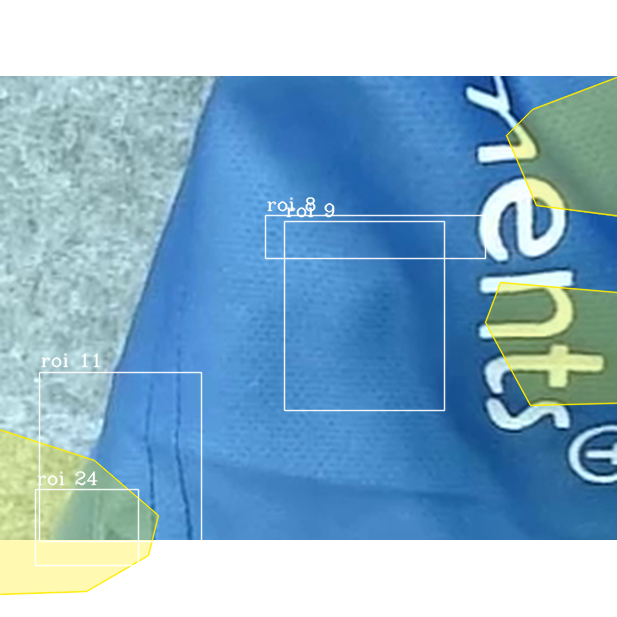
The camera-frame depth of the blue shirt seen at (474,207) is 15.6 cm.
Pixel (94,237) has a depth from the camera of 21.4 cm.
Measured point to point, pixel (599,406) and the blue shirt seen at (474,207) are 4.1 cm apart.
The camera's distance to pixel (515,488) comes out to 18.2 cm.
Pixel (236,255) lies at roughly 18.2 cm from the camera.
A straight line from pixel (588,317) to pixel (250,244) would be 5.8 cm long.
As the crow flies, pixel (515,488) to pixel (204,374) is 5.9 cm.
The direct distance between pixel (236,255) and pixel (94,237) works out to 4.5 cm.
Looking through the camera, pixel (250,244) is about 18.1 cm away.
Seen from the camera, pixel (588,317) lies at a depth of 16.3 cm.
